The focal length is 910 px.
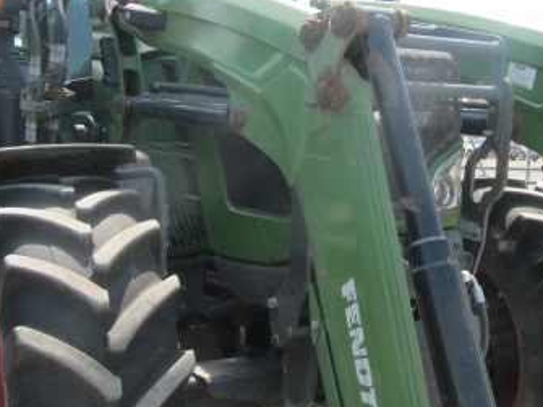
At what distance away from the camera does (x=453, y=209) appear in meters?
2.76

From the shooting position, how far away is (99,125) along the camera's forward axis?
3455 mm

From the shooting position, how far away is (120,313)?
227 centimetres

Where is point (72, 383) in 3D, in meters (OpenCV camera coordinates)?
(-0.47, 0.42, 2.15)

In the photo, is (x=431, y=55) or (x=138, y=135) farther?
(x=138, y=135)

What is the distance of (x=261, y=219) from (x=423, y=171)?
3.55ft

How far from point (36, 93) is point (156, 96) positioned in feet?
1.92

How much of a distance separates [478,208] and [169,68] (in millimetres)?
1260

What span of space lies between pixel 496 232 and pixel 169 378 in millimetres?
1569

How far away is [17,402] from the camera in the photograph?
7.28ft

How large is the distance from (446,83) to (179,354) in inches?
40.9

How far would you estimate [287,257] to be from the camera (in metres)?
2.97

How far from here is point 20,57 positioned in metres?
3.76

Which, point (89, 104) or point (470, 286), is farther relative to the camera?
point (89, 104)

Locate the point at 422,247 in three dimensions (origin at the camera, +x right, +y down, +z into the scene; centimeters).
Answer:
(33, 10, 202)

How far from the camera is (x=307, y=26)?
225 centimetres

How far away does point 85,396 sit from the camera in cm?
216

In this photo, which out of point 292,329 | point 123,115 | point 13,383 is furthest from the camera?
point 123,115

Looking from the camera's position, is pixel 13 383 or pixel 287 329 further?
pixel 287 329

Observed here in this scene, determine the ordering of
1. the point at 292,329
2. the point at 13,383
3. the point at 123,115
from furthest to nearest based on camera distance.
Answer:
the point at 123,115
the point at 292,329
the point at 13,383

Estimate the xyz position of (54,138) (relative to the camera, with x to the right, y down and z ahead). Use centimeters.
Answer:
(-83, -25, 348)

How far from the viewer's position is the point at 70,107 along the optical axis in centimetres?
341

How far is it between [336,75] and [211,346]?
4.85ft
